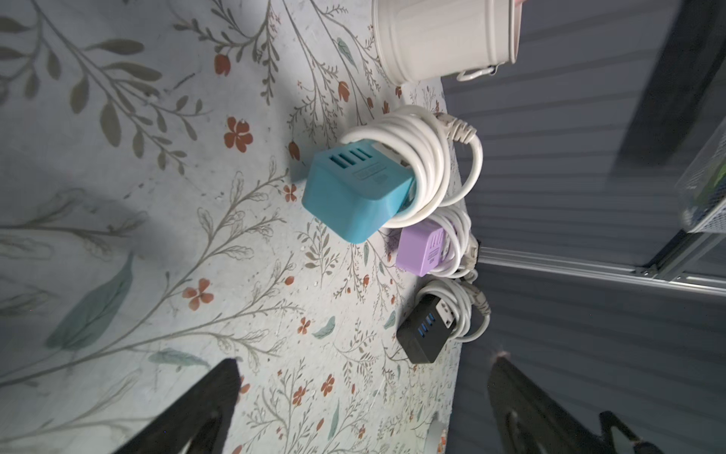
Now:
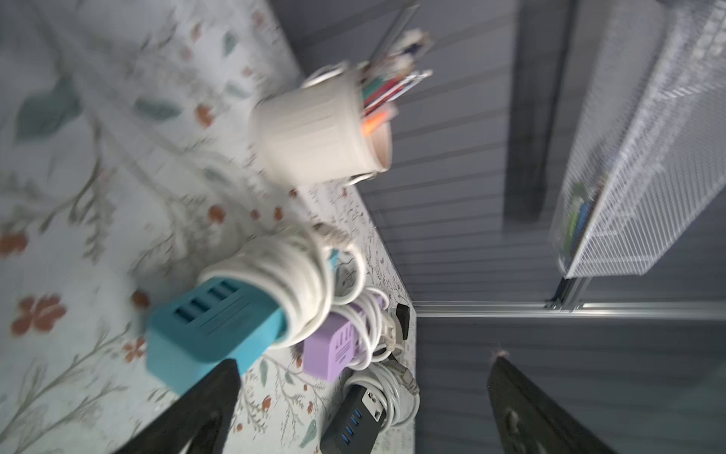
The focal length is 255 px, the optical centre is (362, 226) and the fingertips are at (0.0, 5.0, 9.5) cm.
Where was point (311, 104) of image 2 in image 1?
out of view
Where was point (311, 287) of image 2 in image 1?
[436, 169]
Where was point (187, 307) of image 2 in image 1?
[338, 158]
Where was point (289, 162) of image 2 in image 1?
[407, 47]
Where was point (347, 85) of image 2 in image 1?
out of view
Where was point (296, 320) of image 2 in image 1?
[423, 194]
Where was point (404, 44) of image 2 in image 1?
out of view
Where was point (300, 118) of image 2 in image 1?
out of view
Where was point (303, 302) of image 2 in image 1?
[430, 179]
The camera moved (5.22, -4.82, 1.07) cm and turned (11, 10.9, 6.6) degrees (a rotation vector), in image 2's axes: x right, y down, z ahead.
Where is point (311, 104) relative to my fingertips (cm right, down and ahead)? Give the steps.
In image 1: out of view, so can't triangulate
Estimated depth: about 21.9 cm
Right of the camera: about -4.5 cm
Down from the camera: about -9.8 cm
From the fingertips = (right, down, depth) - fingertips = (-4.5, -9.8, 21.9) - (0.0, 5.0, 9.5) = (-4.5, -14.8, 12.4) cm
Would closing now pinch that exact spot? no
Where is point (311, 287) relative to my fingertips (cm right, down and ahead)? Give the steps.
In image 1: (436, 169)
Lens distortion: small, but non-square pixels can throw off triangulation
Estimated depth: about 18.6 cm
Right of the camera: about -3.7 cm
Down from the camera: about 4.2 cm
From the fingertips = (right, down, depth) - fingertips = (-3.7, 4.2, 18.6) - (0.0, 5.0, 9.5) = (-3.7, -0.8, 9.1) cm
Would closing now pinch that exact spot? no
